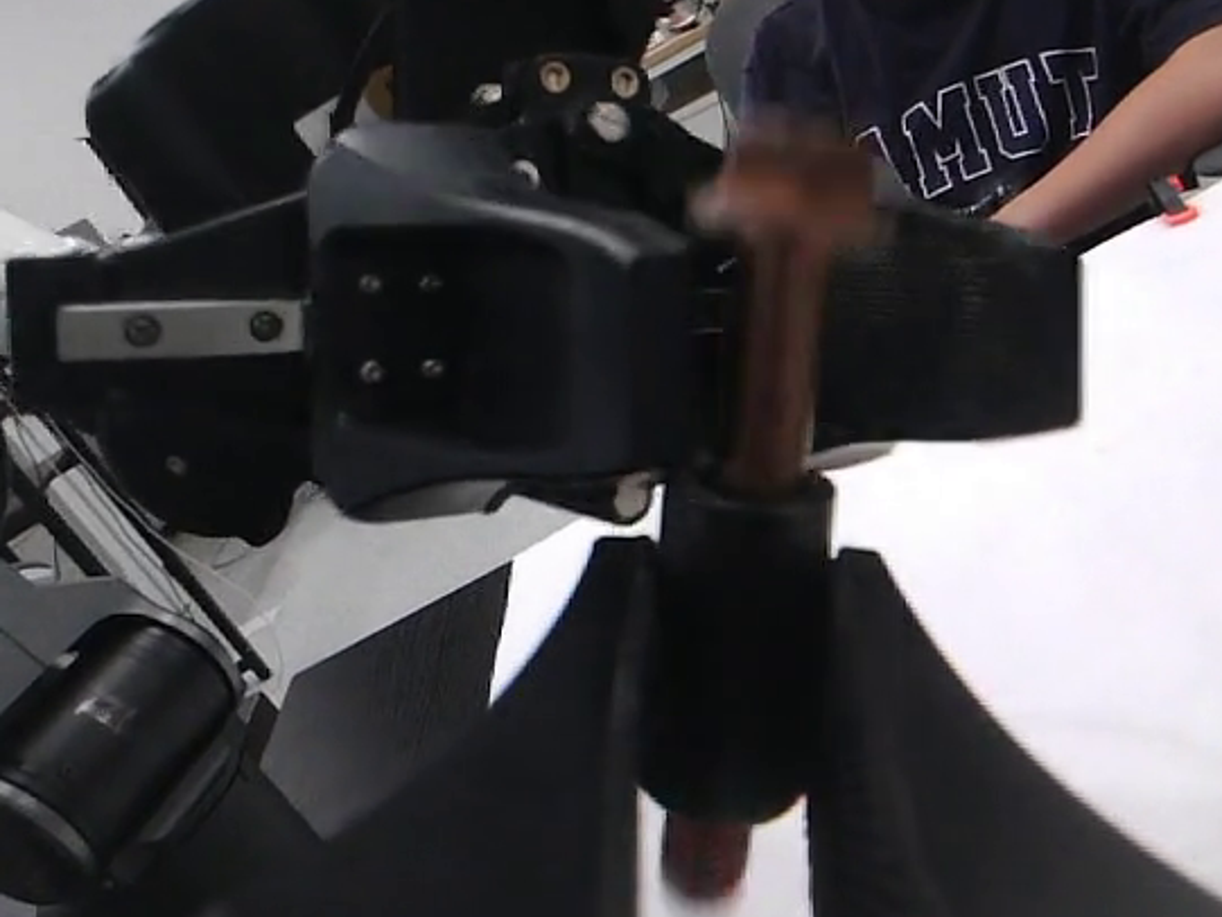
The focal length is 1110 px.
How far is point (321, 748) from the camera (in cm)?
64.0
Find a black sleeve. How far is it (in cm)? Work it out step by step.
Location: (735, 642)
Endpoints: (723, 821), (748, 499)
Apparent size = sqrt((748 - 723)^2 + (821 - 499)^2) = 323 px
Real size: about 3.2 cm
Distance = focal length * real size / apparent size = 1110 * 3.2 / 323 = 11.0 cm
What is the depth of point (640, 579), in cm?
10.8
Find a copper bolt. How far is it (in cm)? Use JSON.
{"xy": [780, 346], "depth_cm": 10.2}
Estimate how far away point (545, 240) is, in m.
0.117
